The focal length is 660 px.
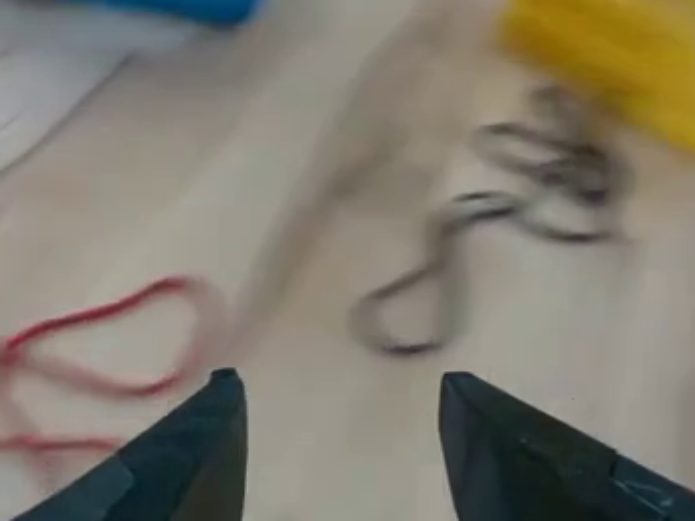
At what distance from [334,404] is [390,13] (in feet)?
0.70

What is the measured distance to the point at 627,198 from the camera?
0.31 meters

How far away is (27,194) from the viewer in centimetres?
22.2

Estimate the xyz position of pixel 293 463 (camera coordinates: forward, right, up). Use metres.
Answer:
(0.201, -0.017, -0.063)

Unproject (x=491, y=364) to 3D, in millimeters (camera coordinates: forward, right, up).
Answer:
(243, 52, -38)

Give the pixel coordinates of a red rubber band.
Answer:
(57, 370)

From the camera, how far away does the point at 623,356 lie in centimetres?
26.3

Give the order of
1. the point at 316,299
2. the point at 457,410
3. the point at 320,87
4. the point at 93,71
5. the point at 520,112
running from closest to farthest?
the point at 457,410
the point at 316,299
the point at 93,71
the point at 320,87
the point at 520,112

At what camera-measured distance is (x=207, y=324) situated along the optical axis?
0.712ft

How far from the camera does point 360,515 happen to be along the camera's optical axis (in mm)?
198

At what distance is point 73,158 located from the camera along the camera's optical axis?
0.773ft

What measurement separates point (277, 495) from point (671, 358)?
0.17 meters

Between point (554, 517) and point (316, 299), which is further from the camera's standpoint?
point (316, 299)

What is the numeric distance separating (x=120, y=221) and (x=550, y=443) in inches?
7.31

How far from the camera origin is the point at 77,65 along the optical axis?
0.26 m

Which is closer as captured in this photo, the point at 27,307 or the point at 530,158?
the point at 27,307

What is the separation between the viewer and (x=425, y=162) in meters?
0.29
